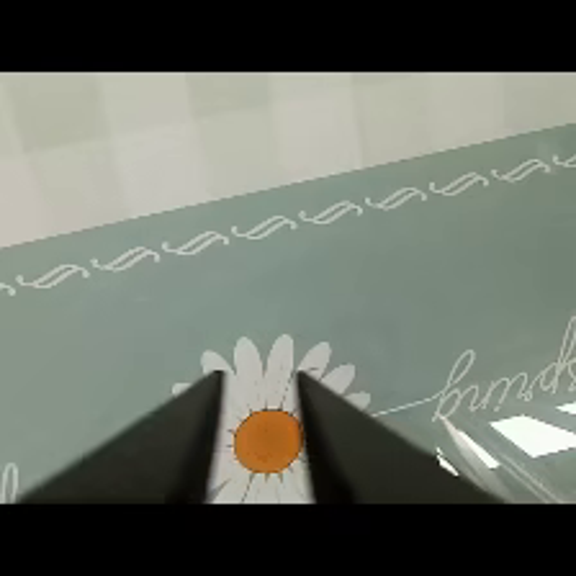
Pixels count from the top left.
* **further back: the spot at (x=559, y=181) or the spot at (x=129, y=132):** spot at (x=559, y=181)
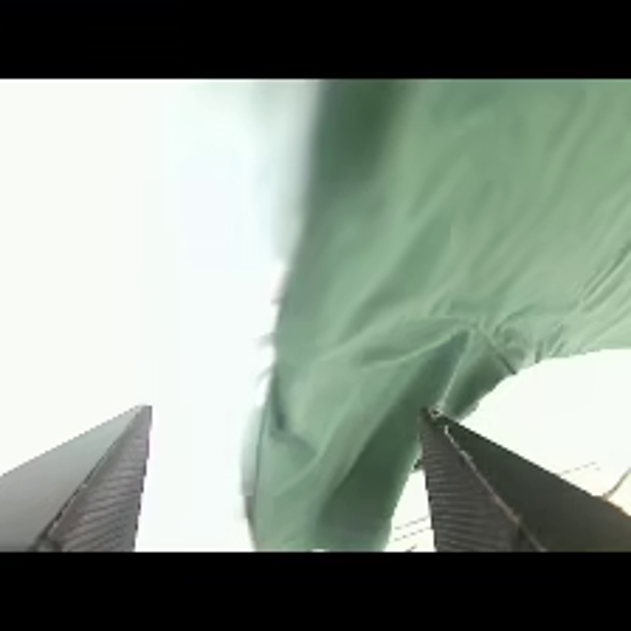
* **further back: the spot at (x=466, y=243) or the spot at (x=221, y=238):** spot at (x=466, y=243)
